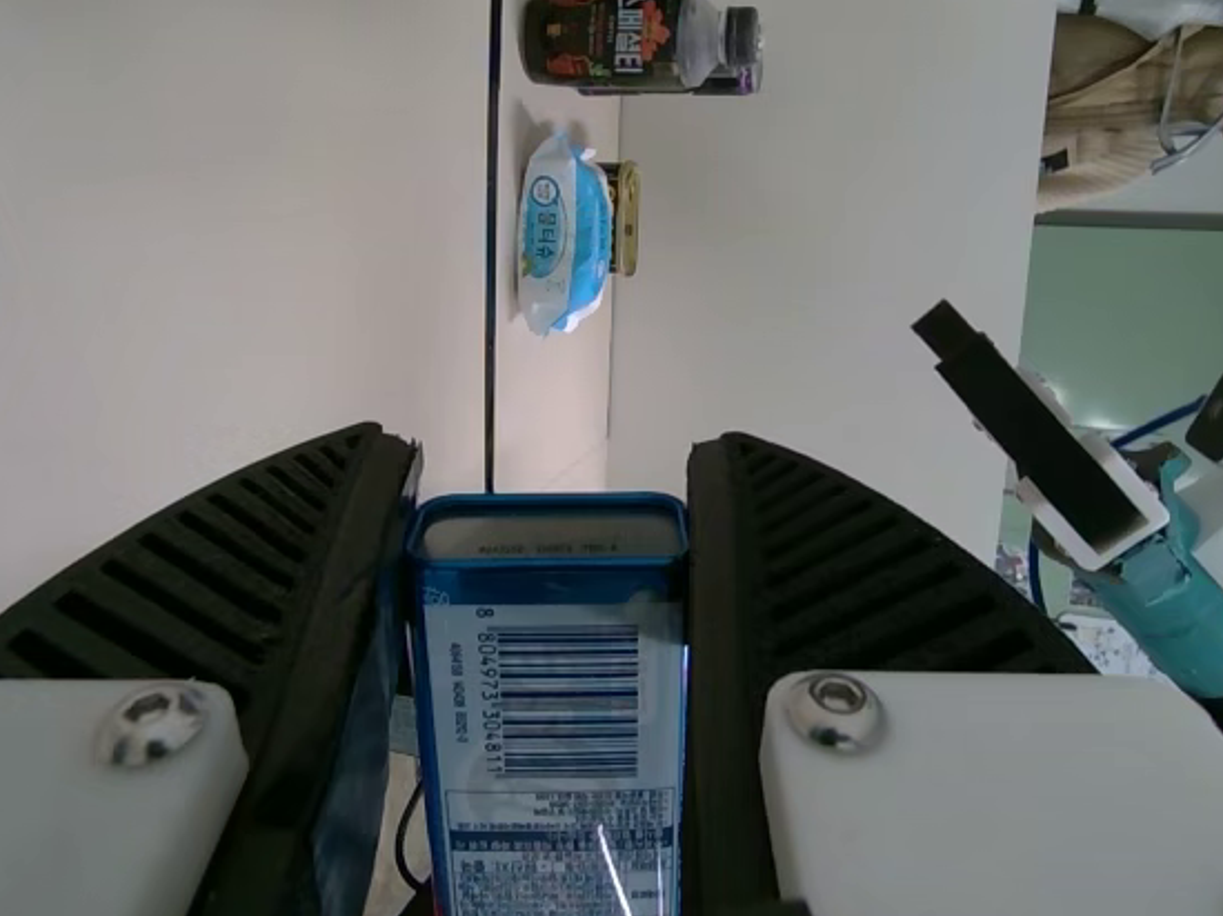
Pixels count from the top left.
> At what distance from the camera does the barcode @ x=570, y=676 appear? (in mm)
111mm
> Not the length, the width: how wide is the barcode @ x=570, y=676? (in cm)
1.8cm
